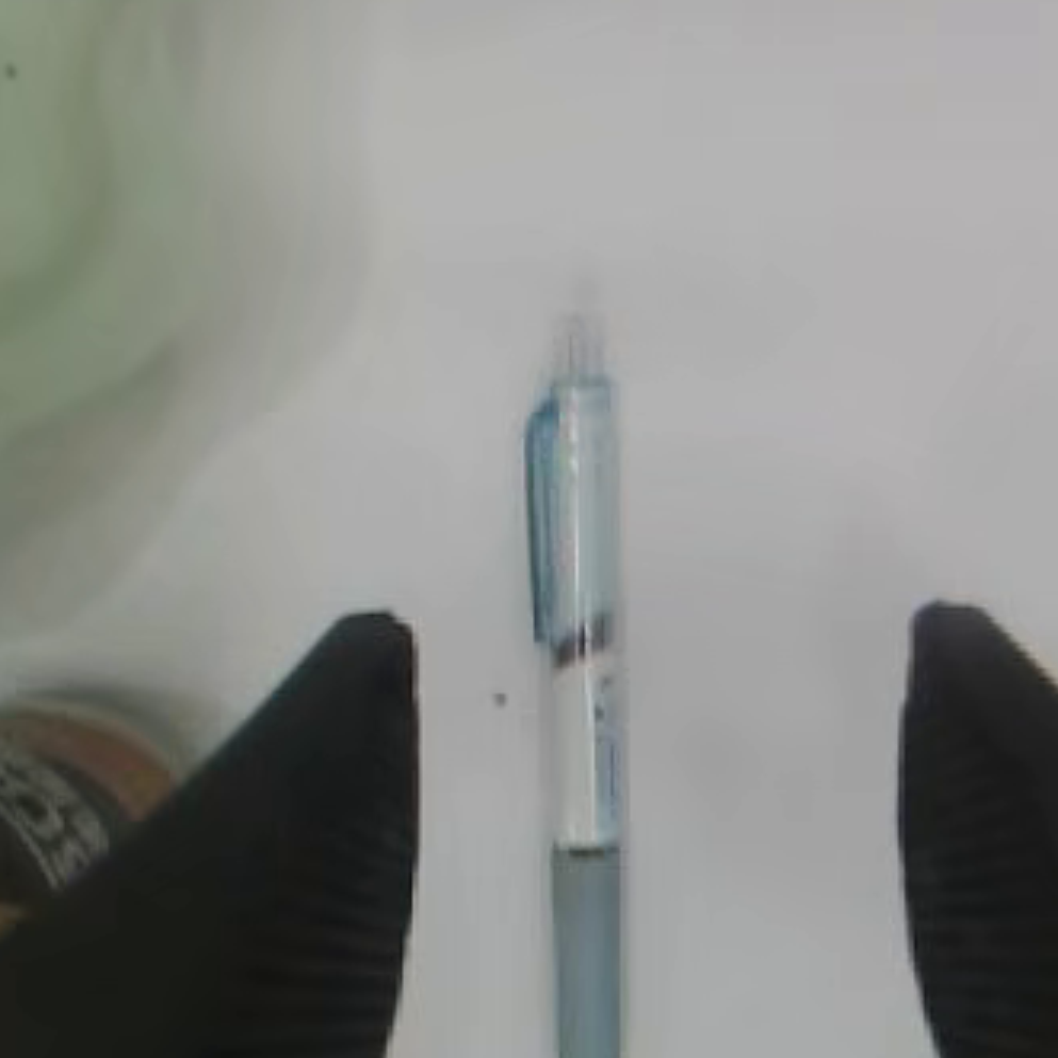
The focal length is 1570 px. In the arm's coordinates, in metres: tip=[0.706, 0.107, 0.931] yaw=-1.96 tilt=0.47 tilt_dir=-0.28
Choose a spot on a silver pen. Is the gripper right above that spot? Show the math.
Silver pen: pixel (570, 442)
Where the gripper would land: (698, 573)
Error right in the picture ≈ -0.022 m
Error up in the picture ≈ 0.023 m
Picture right, in the arm's axes = (cos(yaw), sin(yaw)) = (cos(-1.96), sin(-1.96)) = (-0.379, -0.925)
Picture up, in the arm's axes = (-sin(yaw), cos(yaw)) = (0.925, -0.379)
Move = error right · picture right + error up · picture up = -0.022 · (-0.379, -0.925) + 0.023 · (0.925, -0.379) = (0.030, 0.012) m
New position = tip + move = (0.706, 0.107) + (0.030, 0.012) = (0.736, 0.119) m
Length of the move = √(0.030² + 0.012²) = 0.032 m
Lined up (within 0.02 m)? 0.032 ≥ 0.02, so no
